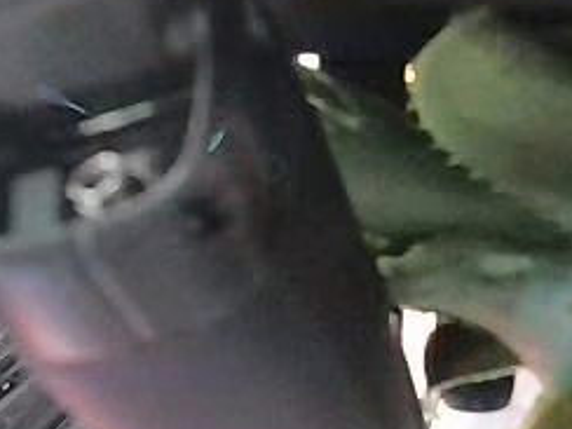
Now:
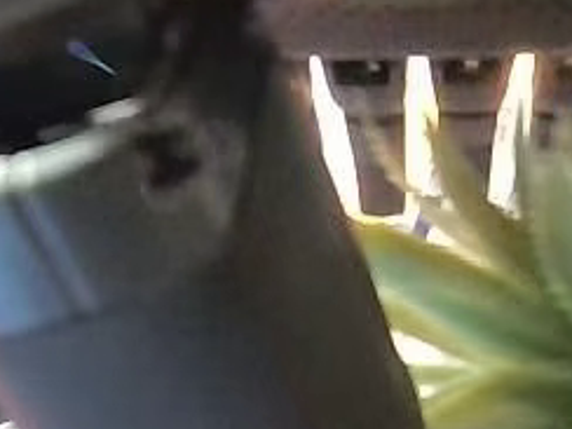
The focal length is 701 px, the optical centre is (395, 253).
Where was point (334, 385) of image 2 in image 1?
on the gripper
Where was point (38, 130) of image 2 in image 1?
on the gripper
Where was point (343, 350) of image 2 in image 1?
on the gripper
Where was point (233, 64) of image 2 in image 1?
on the gripper
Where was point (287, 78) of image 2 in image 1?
on the gripper
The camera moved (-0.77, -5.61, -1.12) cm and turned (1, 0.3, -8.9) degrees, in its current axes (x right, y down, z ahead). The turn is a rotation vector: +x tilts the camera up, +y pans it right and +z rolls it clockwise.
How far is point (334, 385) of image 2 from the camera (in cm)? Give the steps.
Same point in image 1: it moves with the camera, so can't triangulate
Depth by eye ≈ 6.5 cm
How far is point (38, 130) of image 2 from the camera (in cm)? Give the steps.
Same point in image 1: it moves with the camera, so can't triangulate
Depth by eye ≈ 5.3 cm
